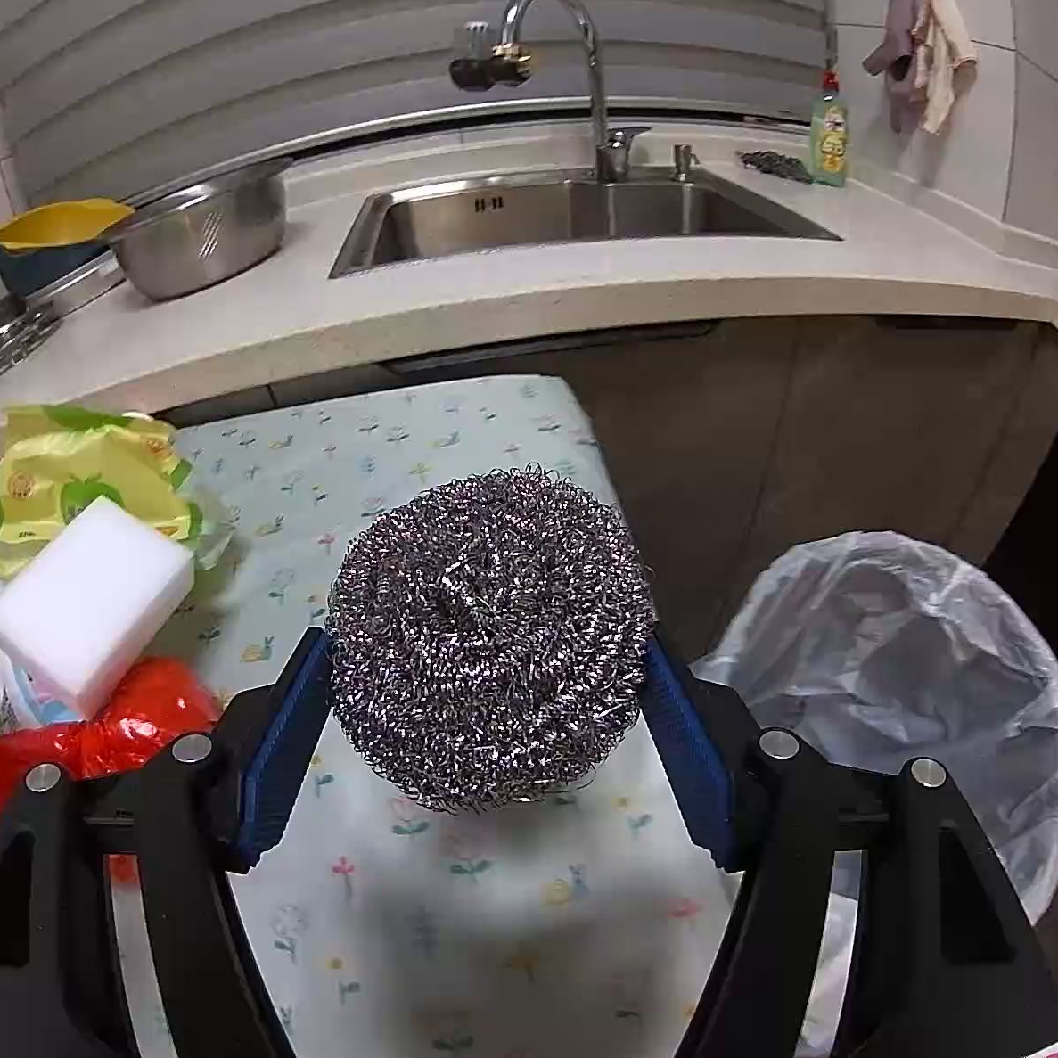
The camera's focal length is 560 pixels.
- At a 10 centimeters opening, is the steel wool scrubber narrow enough for the gripper fingers? Format: JSON
- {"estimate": true}
- If the steel wool scrubber were pushed to the sink at (572, 210), would it move closer to the viewer or farther from the viewer? Format: JSON
- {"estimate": "farther"}
- In this wrist-camera image, is the red plastic bag at (73, 747) farther from the camera than the yellow-green bag at (82, 469) or closer to it? Format: JSON
- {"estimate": "closer"}
